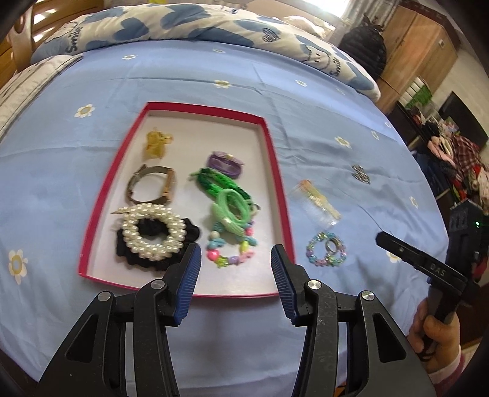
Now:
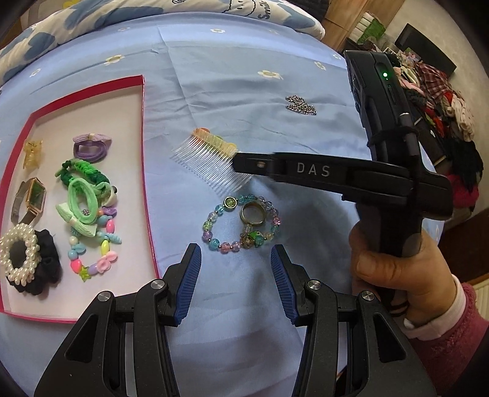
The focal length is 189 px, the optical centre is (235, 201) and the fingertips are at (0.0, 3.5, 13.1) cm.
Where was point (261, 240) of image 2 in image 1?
[336, 262]
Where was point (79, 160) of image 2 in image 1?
[218, 172]
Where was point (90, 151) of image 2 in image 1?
[223, 166]
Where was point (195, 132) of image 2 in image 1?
[304, 182]
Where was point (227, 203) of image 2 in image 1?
[320, 236]
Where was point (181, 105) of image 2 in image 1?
[288, 154]
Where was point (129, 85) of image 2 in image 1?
[249, 121]
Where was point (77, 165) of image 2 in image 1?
[217, 175]
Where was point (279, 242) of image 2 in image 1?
[343, 266]
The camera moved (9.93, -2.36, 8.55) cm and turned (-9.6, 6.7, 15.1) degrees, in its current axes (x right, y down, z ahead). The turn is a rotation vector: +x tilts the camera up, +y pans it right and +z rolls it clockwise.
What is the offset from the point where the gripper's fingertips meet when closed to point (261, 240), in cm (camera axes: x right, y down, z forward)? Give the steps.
Match in image 1: (336, 262)
Lens distortion: too large to triangulate
Estimated depth: about 15.9 cm
Right of the camera = (x - centre x) * depth / focal length = (261 - 235) * 15.9 / 189 = 2.2 cm
Down from the camera = (y - centre y) * depth / focal length = (240 - 201) * 15.9 / 189 = 3.3 cm
From the fingertips = (right, down, depth) - fingertips = (2.2, 3.3, 15.9) - (0.0, 3.5, 13.1) = (2.2, -0.2, 2.8) cm
Is that point where the fingertips would close? no
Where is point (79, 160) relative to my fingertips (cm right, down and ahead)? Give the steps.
Match in image 1: (218, 172)
Lens distortion: too large to triangulate
Estimated depth: about 14.2 cm
Right of the camera: about -16.2 cm
Down from the camera: about -4.2 cm
From the fingertips = (right, down, depth) - fingertips = (-16.2, -4.2, 14.2) - (0.0, 3.5, 13.1) = (-16.2, -7.7, 1.1) cm
Is that point where the fingertips would close? no
